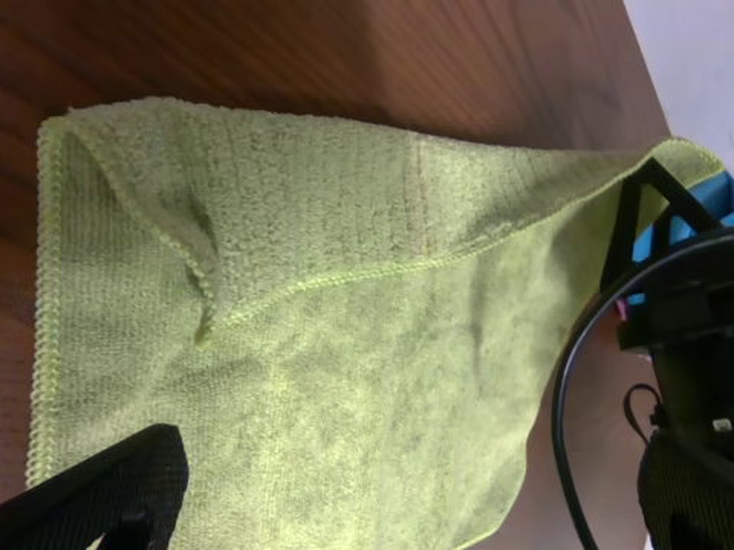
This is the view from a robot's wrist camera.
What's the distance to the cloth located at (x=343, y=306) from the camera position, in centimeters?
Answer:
21.6 cm
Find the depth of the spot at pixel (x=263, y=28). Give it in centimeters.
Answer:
17.4 cm
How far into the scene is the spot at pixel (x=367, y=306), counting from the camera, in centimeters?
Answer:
22.6 cm
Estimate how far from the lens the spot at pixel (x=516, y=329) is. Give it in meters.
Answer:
0.329 m
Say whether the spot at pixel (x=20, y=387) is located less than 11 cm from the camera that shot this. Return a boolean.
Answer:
false
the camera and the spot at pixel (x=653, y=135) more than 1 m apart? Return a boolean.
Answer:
false
